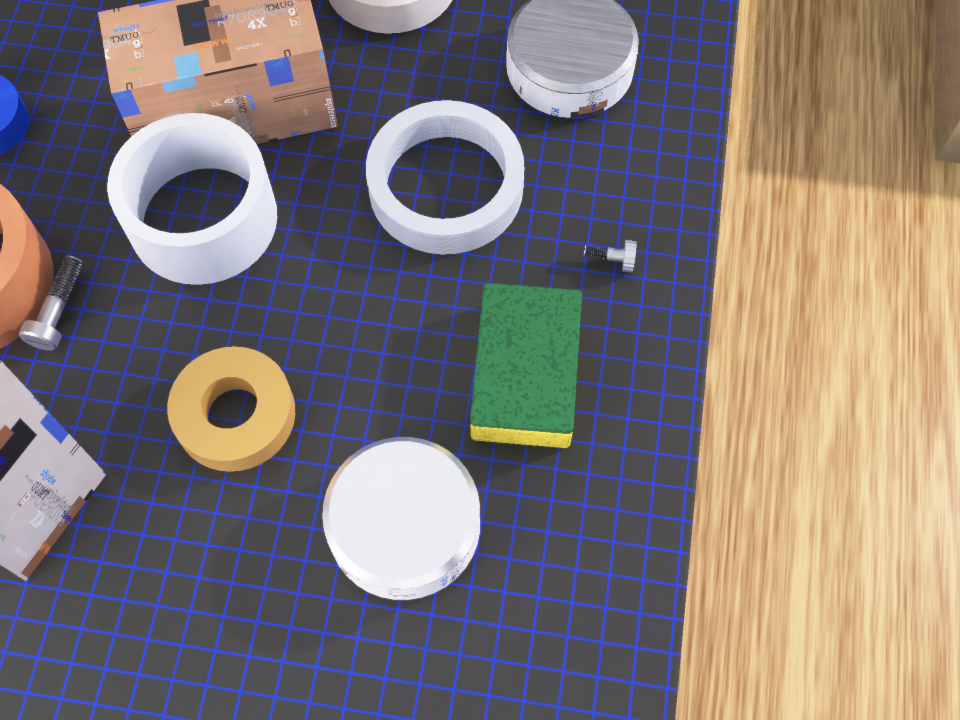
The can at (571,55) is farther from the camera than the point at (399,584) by 13.5 cm.
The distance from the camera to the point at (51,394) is 69.8 cm.
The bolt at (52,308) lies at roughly 70.2 cm from the camera.
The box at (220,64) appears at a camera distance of 69.5 cm.
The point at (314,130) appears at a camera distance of 77.0 cm.
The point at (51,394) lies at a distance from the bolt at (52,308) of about 5.1 cm.
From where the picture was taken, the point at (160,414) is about 69.3 cm away.
